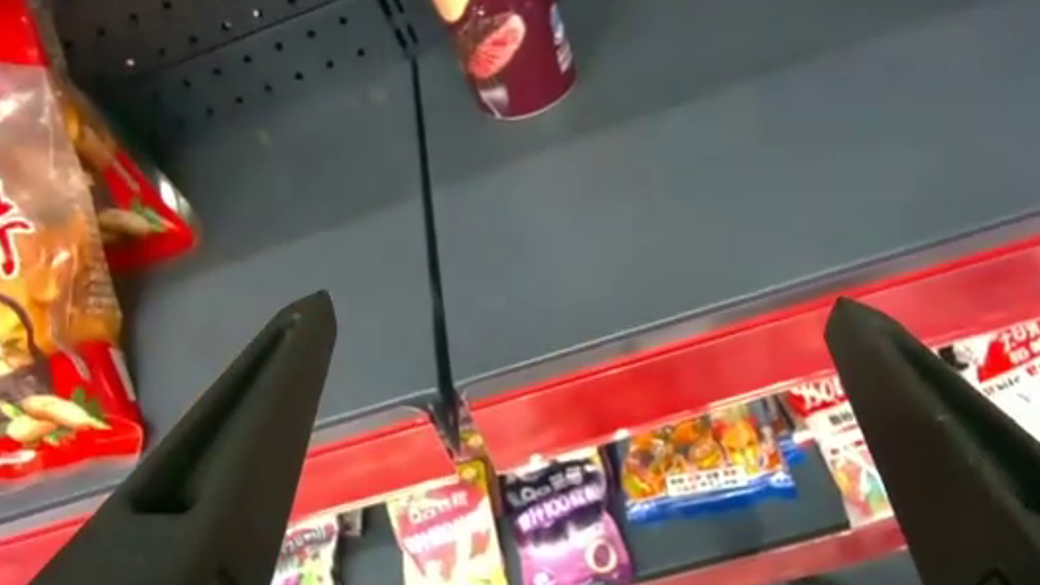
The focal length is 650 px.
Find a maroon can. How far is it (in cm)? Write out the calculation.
Position in the image: (501, 12)
Edges: (458, 53), (564, 28)
Span in pixels = √((564 - 458)² + (53 - 28)²) = 109 px
Real span ≈ 5.9 cm
Depth = focal length · real span / span in pixels = 650 · 5.9 / 109 = 35.2 cm
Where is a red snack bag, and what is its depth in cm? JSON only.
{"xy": [18, 390], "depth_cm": 31.2}
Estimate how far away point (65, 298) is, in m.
0.339
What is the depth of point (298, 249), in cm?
37.8
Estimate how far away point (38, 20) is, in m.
0.345
